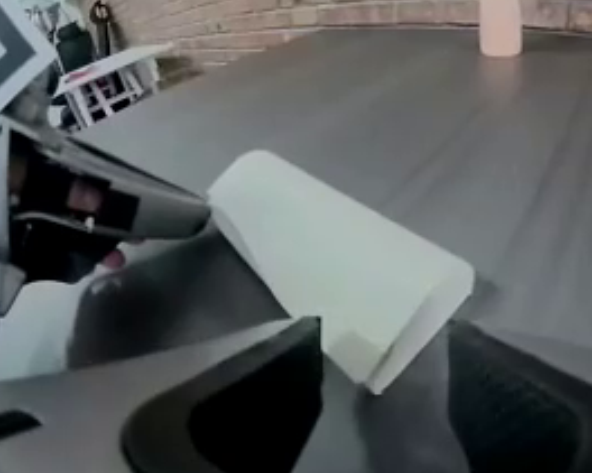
Input: What's the camera's distance to the spot at (424, 207) in cm? Tell me briefly.
Output: Its depth is about 19.1 cm.
Input: Between the spot at (171, 79) and the spot at (149, 196), which is at greater depth? Tell me briefly.
Output: The spot at (171, 79), it's more distant.
Input: Estimate depth: the spot at (333, 332). (in cm) Tell me briefly.
Output: Estimated at 13.1 cm.
Input: Judging from the image, how far is the spot at (424, 207) from the spot at (391, 16) in cm? Tell me briefly.
Output: Roughly 62.2 cm.
Input: Who's farther from the camera here, the spot at (225, 25) or the spot at (391, 16)? Tell me briefly.
Output: Probably the spot at (225, 25).
Input: Find the depth of the spot at (333, 377). (in cm) Tell me briefly.
Output: 13.8 cm or so.
